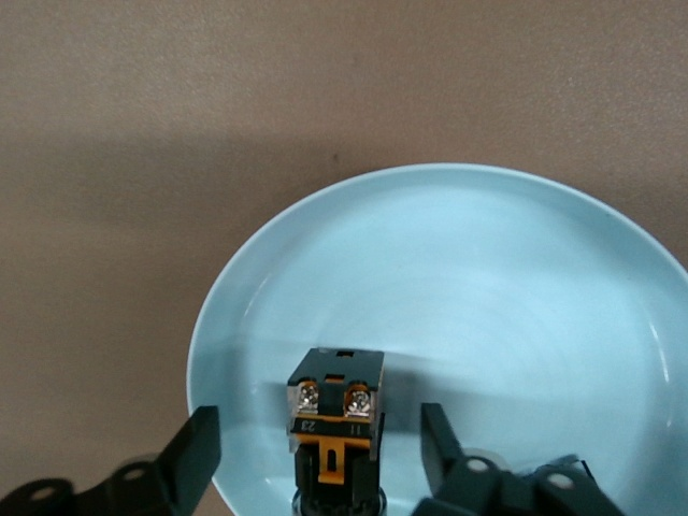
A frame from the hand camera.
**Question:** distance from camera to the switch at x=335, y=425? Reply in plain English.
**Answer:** Roughly 5.0 inches from the viewpoint.

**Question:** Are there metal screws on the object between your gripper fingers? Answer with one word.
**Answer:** Yes

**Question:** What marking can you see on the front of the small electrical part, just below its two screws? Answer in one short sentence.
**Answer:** It has small printed numbers that look like 22 and 11, appearing upside down.

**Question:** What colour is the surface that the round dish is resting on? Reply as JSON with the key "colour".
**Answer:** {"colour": "brown"}

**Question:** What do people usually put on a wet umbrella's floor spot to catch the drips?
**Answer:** A mat or tray

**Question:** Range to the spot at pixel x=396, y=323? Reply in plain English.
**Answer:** Its depth is about 6.0 inches.

